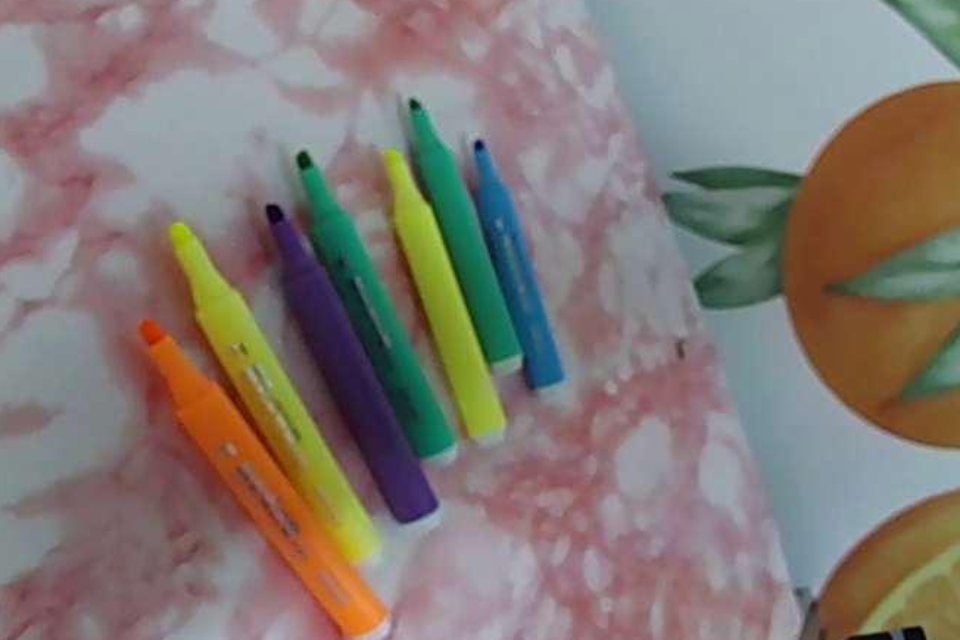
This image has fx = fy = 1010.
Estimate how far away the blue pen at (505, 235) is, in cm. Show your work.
Actual size ≈ 11.6 cm
Opposite edges: (478, 138), (548, 386)
Apparent size = √((548 − 478)² + (386 − 138)²) = 258 px
Distance = focal length × actual size ÷ apparent size = 1010 × 11.6 ÷ 258 = 45.4 cm
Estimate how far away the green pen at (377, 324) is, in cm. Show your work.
Actual size ≈ 12.0 cm
Opposite edges: (296, 157), (444, 461)
Apparent size = √((444 − 296)² + (461 − 157)²) = 338 px
Distance = focal length × actual size ÷ apparent size = 1010 × 12.0 ÷ 338 = 35.9 cm
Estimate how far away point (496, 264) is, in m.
0.436
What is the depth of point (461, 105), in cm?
47.0
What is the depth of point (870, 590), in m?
0.729
